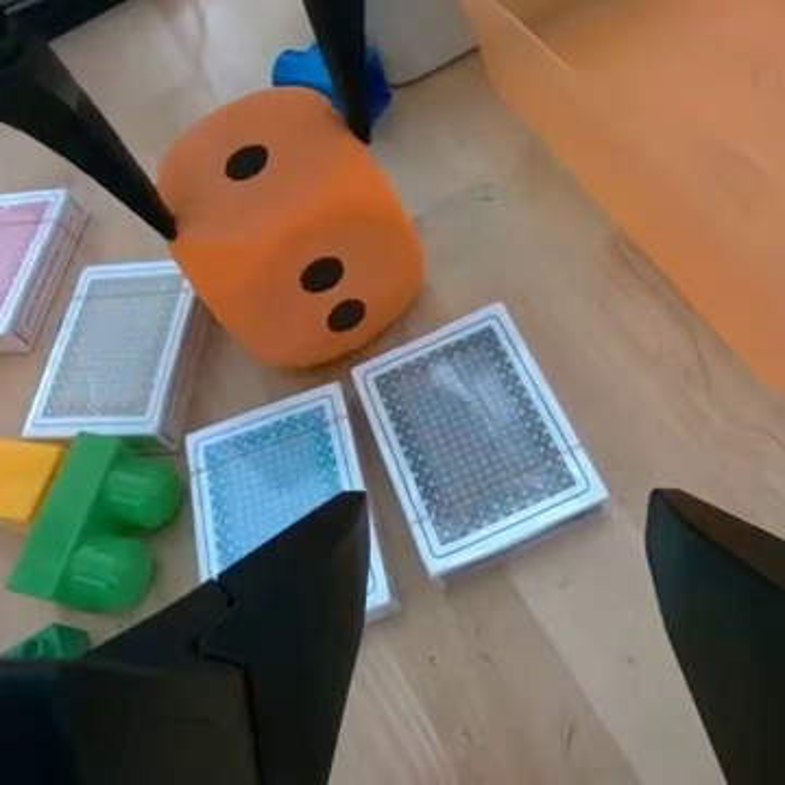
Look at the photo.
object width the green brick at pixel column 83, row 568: 4.1 cm
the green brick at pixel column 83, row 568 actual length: 6.0 cm
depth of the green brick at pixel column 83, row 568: 25.4 cm
